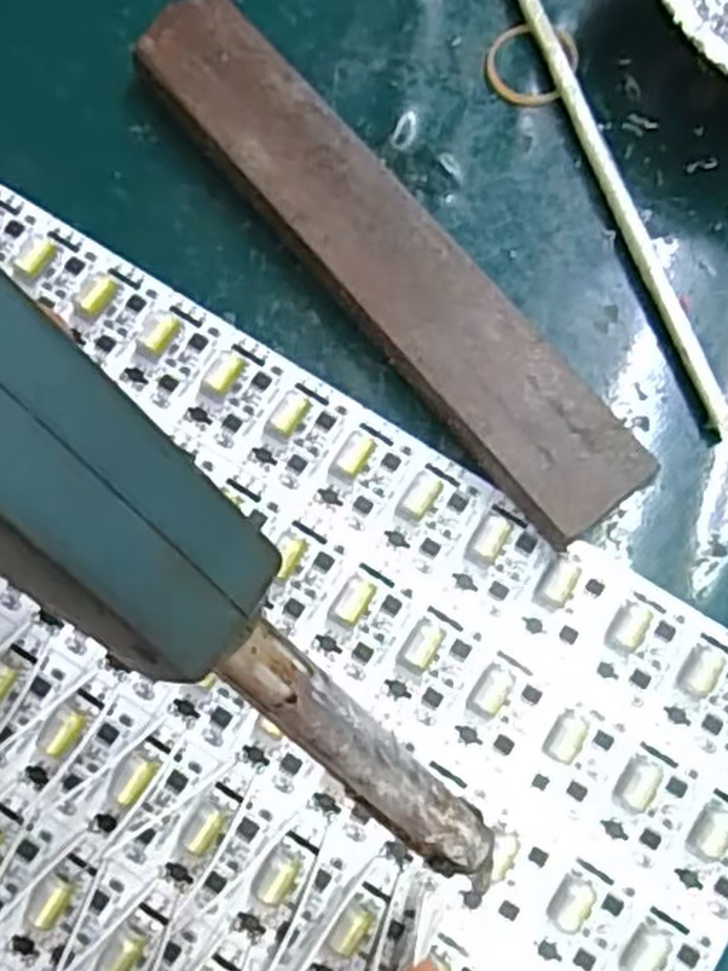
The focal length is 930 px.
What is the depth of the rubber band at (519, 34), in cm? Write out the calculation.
Endpoints: (482, 66), (579, 66)
Real size ~ 3.1 cm
Size in pixels = 579 - 482 = 97 px
Distance from the camera = focal length * real size / size in pixels = 930 * 3.1 / 97 = 29.7 cm
